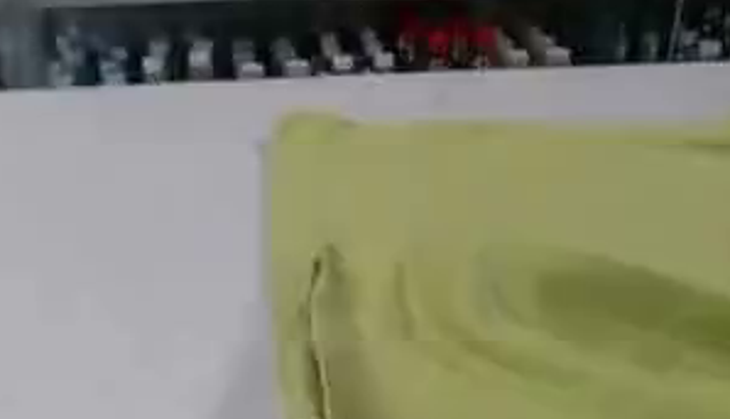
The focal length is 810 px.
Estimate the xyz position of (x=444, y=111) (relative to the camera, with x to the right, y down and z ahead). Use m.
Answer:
(0.046, -0.059, 0.501)

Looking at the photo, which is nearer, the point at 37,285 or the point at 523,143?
the point at 37,285

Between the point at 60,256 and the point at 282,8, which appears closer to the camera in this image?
the point at 60,256

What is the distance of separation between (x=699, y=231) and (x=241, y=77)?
3.194 ft

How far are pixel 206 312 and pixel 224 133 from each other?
18.0cm

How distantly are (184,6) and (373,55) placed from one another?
332mm

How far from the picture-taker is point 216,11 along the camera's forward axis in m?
1.39

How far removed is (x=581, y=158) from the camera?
1.424 feet

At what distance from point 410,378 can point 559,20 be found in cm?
127.2

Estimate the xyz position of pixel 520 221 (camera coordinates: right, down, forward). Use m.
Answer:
(0.069, 0.006, 0.377)

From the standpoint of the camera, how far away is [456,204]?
38.7 cm

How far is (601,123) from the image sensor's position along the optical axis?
48.2cm

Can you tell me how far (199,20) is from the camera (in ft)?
4.52

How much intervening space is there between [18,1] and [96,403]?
1.04 m

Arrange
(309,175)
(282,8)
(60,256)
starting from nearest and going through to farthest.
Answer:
(60,256) → (309,175) → (282,8)

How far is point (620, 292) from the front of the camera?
0.31 m

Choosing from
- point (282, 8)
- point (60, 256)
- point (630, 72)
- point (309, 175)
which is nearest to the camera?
point (60, 256)

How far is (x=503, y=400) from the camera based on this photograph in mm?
265

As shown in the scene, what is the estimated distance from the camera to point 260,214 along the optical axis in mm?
377

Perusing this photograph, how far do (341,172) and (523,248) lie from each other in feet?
0.36

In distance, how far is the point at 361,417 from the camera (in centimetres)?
25.4

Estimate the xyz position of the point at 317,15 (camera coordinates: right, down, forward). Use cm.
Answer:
(-8.7, -33.7, 143.3)

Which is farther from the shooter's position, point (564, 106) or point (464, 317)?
point (564, 106)
